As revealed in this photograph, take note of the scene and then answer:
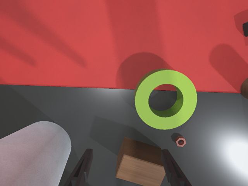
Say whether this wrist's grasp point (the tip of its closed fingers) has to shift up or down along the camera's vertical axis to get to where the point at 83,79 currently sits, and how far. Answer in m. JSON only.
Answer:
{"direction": "up", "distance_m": 0.052}

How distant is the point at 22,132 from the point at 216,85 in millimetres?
188

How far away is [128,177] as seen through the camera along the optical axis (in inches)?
5.91

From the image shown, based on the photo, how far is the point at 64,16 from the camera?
0.15 meters

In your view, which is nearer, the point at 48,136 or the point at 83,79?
the point at 48,136

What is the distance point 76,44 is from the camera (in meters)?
0.16

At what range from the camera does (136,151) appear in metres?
0.16

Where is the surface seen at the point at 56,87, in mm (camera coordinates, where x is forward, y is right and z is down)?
(168, -69, -5)

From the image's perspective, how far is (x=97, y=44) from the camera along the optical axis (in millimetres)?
160

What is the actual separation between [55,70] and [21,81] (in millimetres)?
38

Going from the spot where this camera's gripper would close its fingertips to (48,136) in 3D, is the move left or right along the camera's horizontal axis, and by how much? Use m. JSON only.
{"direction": "left", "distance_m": 0.070}

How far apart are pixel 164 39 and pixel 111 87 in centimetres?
7.0

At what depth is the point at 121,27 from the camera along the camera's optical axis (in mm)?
156

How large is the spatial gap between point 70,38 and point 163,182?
0.616ft

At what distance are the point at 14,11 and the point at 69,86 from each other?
8.5 cm

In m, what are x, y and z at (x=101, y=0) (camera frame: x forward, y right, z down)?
(0.151, -0.021, -0.086)

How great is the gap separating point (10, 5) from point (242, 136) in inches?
10.56

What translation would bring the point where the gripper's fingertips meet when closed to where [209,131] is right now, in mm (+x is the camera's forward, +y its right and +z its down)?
(70, 90, 3)

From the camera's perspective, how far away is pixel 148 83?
0.480ft

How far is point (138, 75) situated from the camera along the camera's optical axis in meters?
0.17

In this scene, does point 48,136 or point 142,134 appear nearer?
point 48,136

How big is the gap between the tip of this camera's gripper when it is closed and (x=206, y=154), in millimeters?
122

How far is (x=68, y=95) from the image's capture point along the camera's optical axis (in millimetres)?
170

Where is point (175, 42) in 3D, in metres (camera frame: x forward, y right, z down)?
(0.158, 0.050, -0.048)
